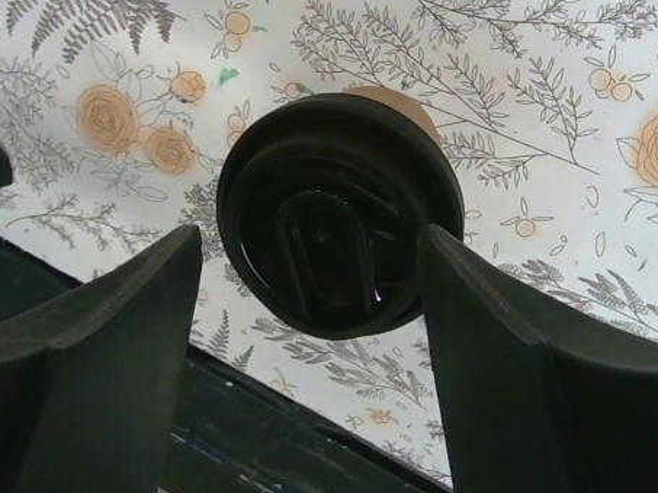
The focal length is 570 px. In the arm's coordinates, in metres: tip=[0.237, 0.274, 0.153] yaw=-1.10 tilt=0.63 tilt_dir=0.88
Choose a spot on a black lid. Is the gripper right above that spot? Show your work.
Black lid: pixel (333, 182)
Where the gripper would land: (335, 201)
Offset right in the image ≈ 0.000 m
Offset up in the image ≈ 0.006 m
Image right, in the arm's axes = (cos(yaw), sin(yaw)) = (cos(-1.10), sin(-1.10)) = (0.454, -0.891)
Image up, in the arm's axes = (-sin(yaw), cos(yaw)) = (0.891, 0.454)
Move = offset right * image right + offset up * image up = 0.000 * (0.454, -0.891) + 0.006 * (0.891, 0.454) = (0.005, 0.003) m
Goal = tip + move = (0.237, 0.274) + (0.005, 0.003) = (0.242, 0.277) m
Length of the move = sqrt(0.005^2 + 0.003^2) = 0.006 m
Lined up (within 0.02 m)? 0.006 < 0.02, so yes
